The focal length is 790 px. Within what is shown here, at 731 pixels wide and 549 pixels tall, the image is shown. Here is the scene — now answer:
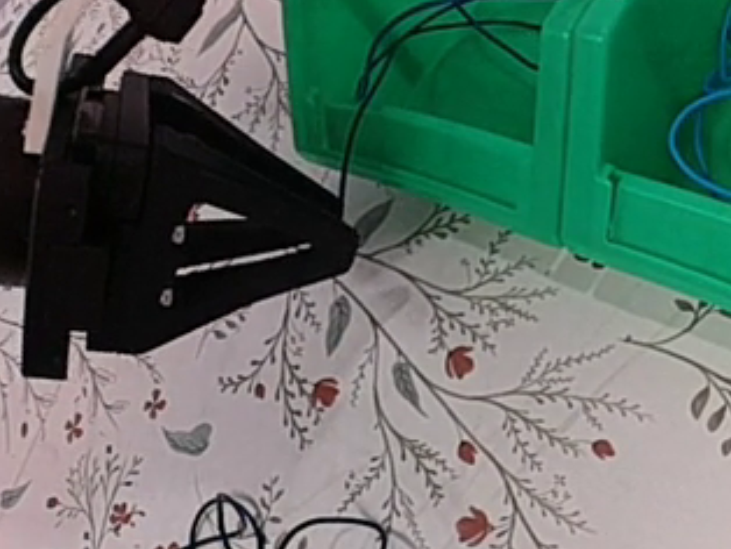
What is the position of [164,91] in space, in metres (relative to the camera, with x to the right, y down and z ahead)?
(-0.063, -0.057, 0.239)

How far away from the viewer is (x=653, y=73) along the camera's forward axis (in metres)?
0.208

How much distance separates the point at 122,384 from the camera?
0.345 metres

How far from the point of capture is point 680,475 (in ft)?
0.684

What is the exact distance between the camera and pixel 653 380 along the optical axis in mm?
225

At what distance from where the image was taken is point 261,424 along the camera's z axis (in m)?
0.294

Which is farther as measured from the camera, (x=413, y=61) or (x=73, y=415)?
(x=73, y=415)

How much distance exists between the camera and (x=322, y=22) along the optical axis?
0.278 m

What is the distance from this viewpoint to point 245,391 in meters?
0.305

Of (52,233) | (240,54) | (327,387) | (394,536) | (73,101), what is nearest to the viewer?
(52,233)

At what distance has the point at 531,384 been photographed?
9.65 inches

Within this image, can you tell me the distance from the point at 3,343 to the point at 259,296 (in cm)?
23.9

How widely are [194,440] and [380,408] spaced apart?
86mm

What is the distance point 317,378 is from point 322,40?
0.122 meters

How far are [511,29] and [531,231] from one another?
11.9 centimetres

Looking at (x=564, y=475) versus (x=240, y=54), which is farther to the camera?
(x=240, y=54)

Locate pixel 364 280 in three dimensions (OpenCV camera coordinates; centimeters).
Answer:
(0.0, 0.2, 29.8)

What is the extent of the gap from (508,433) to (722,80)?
137 millimetres

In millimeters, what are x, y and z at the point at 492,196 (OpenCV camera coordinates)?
(39, -24, 241)

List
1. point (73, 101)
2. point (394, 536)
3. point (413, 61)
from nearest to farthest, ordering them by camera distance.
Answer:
point (73, 101) < point (394, 536) < point (413, 61)

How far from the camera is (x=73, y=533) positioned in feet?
1.066

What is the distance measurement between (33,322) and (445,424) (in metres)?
0.133

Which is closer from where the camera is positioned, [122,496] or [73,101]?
[73,101]
